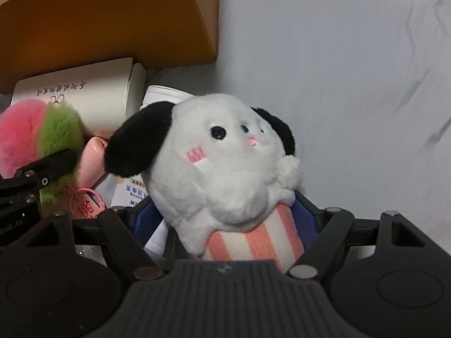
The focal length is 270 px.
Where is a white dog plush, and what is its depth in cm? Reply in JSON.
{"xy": [227, 163], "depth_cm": 10.0}
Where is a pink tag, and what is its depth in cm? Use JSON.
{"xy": [88, 207], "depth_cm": 18.0}
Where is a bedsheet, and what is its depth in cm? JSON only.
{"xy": [372, 71], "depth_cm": 17.4}
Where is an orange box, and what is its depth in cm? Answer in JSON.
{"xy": [106, 12], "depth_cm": 13.5}
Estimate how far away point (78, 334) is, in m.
0.033
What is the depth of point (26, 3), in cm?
11.3
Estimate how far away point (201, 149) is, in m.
0.102
